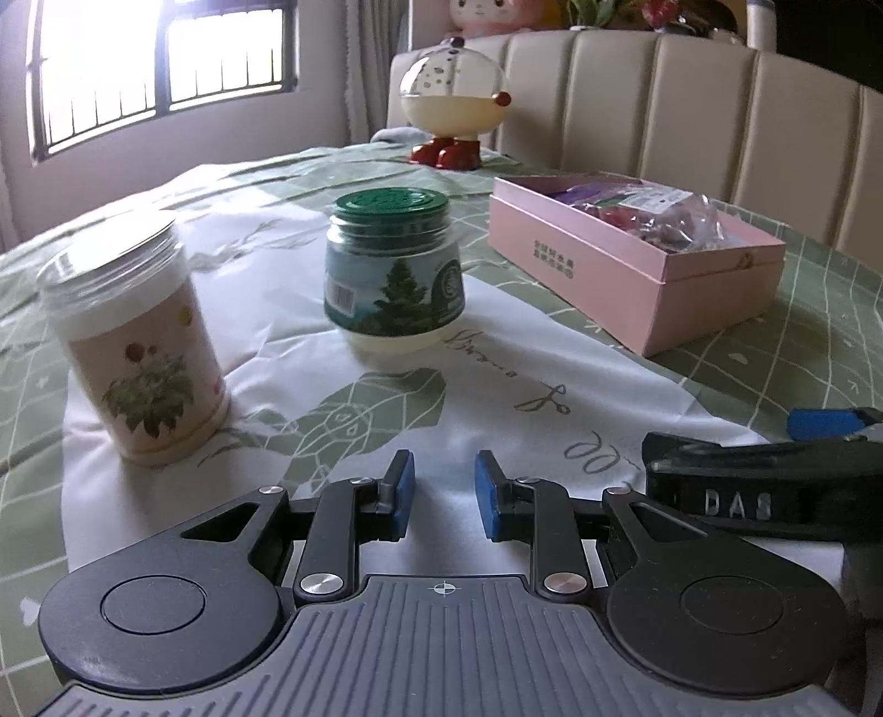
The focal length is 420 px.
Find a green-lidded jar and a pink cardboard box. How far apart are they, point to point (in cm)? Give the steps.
Green-lidded jar: at (393, 279), depth ≈ 20.4 cm
Pink cardboard box: at (657, 299), depth ≈ 20.7 cm
Difference across the image ≈ 14.4 cm
Depth difference = 20.7 - 20.4 = 0.3 cm
Straight-line distance = √(difference across the image² + depth difference²) = √(14.4² + 0.3²) = 14.4 cm
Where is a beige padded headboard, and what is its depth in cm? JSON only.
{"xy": [629, 115], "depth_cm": 59.1}
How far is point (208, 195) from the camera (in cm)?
62.1
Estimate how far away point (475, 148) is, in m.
0.776
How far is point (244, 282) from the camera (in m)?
0.303
